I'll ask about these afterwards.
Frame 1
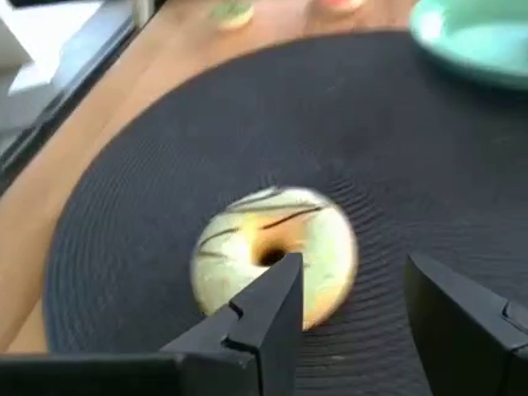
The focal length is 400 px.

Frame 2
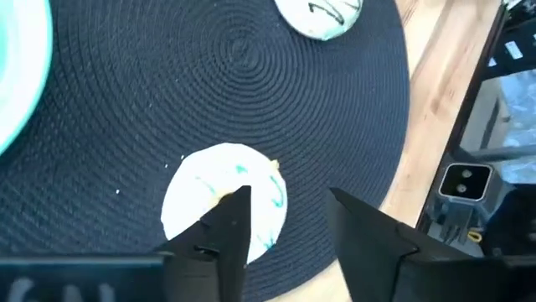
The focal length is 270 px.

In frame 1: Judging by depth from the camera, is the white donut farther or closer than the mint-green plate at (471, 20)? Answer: closer
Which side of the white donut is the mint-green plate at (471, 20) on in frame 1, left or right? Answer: right
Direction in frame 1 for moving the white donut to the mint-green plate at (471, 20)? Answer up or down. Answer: up
